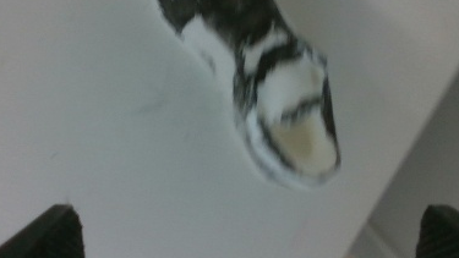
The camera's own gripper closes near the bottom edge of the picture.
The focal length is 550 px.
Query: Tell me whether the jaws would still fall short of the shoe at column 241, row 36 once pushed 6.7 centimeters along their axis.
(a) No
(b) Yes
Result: b
